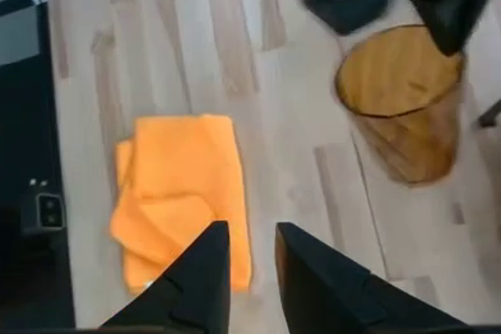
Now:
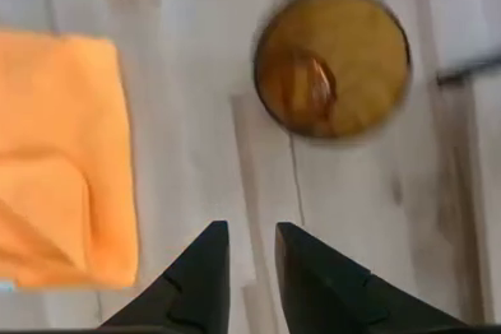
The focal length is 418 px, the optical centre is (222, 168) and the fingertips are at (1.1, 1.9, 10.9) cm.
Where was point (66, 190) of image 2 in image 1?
[200, 219]
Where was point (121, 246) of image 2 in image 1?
[239, 259]
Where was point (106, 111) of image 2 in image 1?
[225, 162]
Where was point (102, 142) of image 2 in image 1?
[224, 184]
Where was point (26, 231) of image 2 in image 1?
[173, 248]
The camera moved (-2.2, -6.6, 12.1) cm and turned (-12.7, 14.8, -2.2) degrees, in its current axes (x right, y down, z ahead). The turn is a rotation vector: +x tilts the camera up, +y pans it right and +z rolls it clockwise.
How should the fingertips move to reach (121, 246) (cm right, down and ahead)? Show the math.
In image 1: (239, 259)
Lens distortion: small
Corrected for the turn = (239, 259) rotated by (12.7, -14.8, 2.2) degrees = (128, 164)
Disparity in y = 164 - 246 = -82 px
Pixels from centre = 164 - 168 = -4 px
Depth = (focal length * move down - pixels from centre * move ahead) / disparity = (418 * (-6.6) - (-4) * 12.1) / (-82) = (-2758.8 - (-48.4)) / (-82) = -2710.4 / (-82) = 33.1 cm
Right of the camera = (x - centre x) * depth / focal length = (121 - 222) * 33.1 / 418 = -8.0 cm
Down from the camera = (y - centre y) * depth / focal length = (246 - 168) * 33.1 / 418 = 6.2 cm
Offset = (right, down, depth) - fingertips = (-8.0, 6.2, 33.1) - (1.1, 1.9, 10.9) = (-9.1, 4.3, 22.2) cm
Is that point where the fingertips would close? no
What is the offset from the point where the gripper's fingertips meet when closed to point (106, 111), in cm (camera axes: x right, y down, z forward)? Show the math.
In image 1: (225, 162)
Lens distortion: small
Corrected for the turn = (225, 162) rotated by (12.7, -14.8, 2.2) degrees = (115, 63)
Disparity in y = 63 - 111 = -48 px
Pixels from centre = 63 - 168 = -105 px
Depth = (focal length * move down - pixels from centre * move ahead) / disparity = (418 * (-6.6) - (-105) * 12.1) / (-48) = (-2758.8 - (-1270.5)) / (-48) = -1488.3 / (-48) = 31.0 cm
Right of the camera = (x - centre x) * depth / focal length = (106 - 222) * 31.0 / 418 = -8.6 cm
Down from the camera = (y - centre y) * depth / focal length = (111 - 168) * 31.0 / 418 = -4.2 cm
Offset = (right, down, depth) - fingertips = (-8.6, -4.2, 31.0) - (1.1, 1.9, 10.9) = (-9.7, -6.1, 20.1) cm
Is that point where the fingertips would close? no
